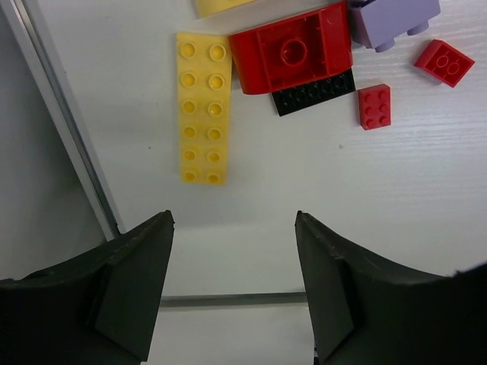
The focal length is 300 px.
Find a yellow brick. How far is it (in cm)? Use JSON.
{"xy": [203, 55], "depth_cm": 16.7}
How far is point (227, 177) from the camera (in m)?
0.21
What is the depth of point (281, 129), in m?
0.20
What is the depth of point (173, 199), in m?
0.23
